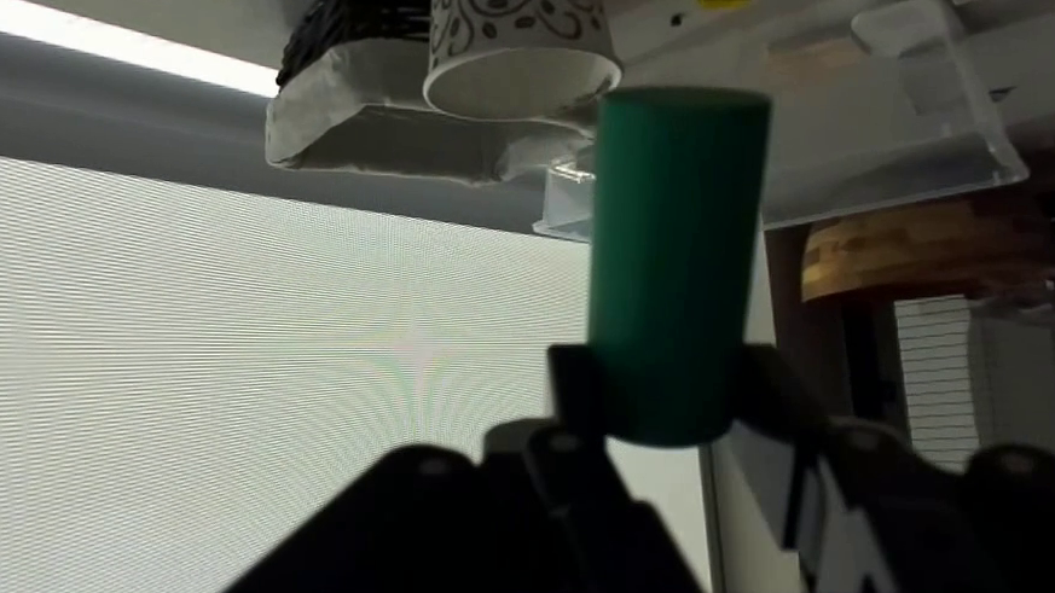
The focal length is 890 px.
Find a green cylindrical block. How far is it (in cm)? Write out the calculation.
Location: (680, 135)
Edge pixels: (654, 444), (687, 89)
Size in pixels = sqrt((687 - 654)^2 + (444 - 89)^2) = 357 px
Physical size: about 5.9 cm
Depth = focal length * physical size / size in pixels = 890 * 5.9 / 357 = 14.7 cm
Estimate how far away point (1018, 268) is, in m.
0.973
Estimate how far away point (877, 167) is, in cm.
67.4
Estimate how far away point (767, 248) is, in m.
1.113
